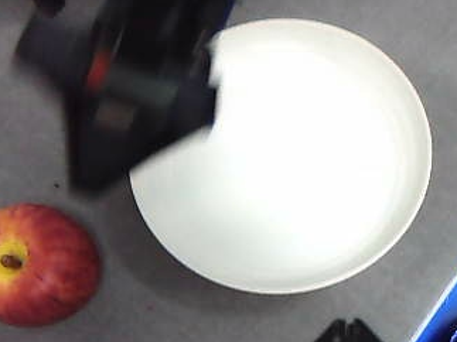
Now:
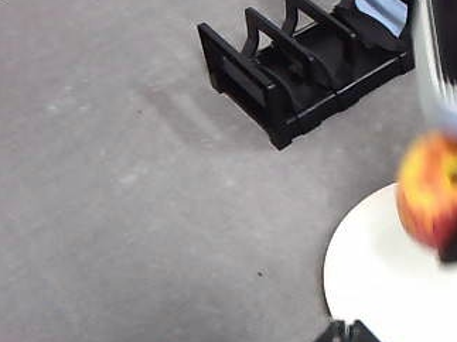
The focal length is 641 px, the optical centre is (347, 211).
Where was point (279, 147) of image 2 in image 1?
[49, 14]
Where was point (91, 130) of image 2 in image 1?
out of view
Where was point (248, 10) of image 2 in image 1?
out of view
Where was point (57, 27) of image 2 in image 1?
out of view
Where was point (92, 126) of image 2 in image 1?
out of view
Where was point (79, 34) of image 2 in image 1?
out of view
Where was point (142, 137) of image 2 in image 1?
out of view
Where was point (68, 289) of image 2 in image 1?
out of view
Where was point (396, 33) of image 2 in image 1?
out of view
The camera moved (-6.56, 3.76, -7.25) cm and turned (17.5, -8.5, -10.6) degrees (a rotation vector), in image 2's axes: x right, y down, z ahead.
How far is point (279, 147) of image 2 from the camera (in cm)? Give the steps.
In image 1: (49, 14)
Lens distortion: small
Without the rotation = (49, 14) rotated by (-17.5, 8.5, 10.6) degrees = (190, 182)
Shift in x = 190 - 279 = -89 px
Pixels from centre = 190 - 347 = -157 px
Depth = (focal length * move right - pixels from centre * move ahead) / shift = (641 * (-6.56) - (-157) * (-7.25)) / (-89) = (-4204.96 - 1138.25) / (-89) = -5343.21 / (-89) = 60.0 cm
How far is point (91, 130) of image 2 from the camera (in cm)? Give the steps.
In image 1: out of view, so can't triangulate
Depth ~ 63.6 cm
